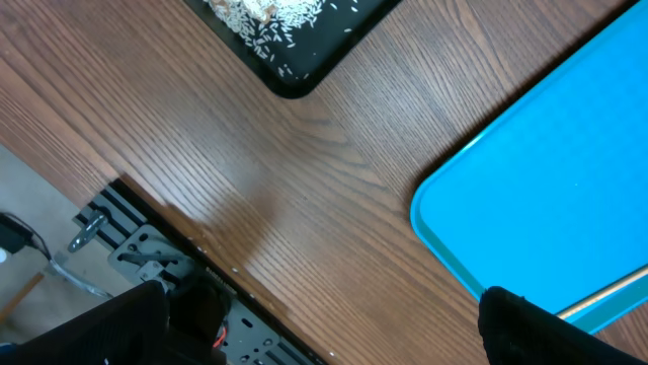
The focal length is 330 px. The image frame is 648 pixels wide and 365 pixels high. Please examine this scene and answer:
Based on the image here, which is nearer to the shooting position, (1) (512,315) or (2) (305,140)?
(1) (512,315)

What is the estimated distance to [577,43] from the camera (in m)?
0.306

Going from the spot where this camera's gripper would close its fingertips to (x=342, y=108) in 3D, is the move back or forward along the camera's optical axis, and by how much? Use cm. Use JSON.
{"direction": "forward", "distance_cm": 22.7}

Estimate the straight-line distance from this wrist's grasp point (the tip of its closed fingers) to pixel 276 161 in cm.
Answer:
25.5

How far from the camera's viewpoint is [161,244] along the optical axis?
33.6 centimetres

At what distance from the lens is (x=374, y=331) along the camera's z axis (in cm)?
41.5

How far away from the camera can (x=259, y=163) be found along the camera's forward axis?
0.339 meters

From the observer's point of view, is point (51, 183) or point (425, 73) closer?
point (425, 73)

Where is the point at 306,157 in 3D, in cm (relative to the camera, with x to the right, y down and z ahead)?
(-2.0, -2.6, 33.8)

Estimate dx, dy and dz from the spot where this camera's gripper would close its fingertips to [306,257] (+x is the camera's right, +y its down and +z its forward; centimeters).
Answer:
(-2.1, 5.0, 28.2)

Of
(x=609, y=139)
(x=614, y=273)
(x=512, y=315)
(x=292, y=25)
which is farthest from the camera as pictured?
(x=614, y=273)

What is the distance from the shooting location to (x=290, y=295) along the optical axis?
0.394m

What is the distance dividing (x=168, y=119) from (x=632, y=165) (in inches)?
18.96

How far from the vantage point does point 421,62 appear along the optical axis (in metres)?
0.309

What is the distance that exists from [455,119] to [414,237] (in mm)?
136

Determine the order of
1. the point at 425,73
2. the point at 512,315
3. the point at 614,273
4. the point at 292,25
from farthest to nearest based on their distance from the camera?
the point at 614,273 → the point at 425,73 → the point at 292,25 → the point at 512,315

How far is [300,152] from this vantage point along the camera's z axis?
1.102 feet

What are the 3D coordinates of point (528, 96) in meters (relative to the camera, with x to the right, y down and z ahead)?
(0.192, -0.082, 0.309)

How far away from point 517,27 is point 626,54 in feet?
0.355

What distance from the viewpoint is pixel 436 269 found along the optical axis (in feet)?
1.266

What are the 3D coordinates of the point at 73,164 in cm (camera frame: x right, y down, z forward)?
(-25.9, -1.9, 33.5)

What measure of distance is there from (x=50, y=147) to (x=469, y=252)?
18.12 inches

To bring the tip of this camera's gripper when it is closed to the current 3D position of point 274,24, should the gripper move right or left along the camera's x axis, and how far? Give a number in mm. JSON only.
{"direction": "left", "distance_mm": 44}

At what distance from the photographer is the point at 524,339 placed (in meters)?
0.076

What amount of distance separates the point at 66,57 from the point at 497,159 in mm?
430

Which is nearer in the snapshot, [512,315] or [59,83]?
[512,315]

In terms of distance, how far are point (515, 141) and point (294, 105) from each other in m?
0.227
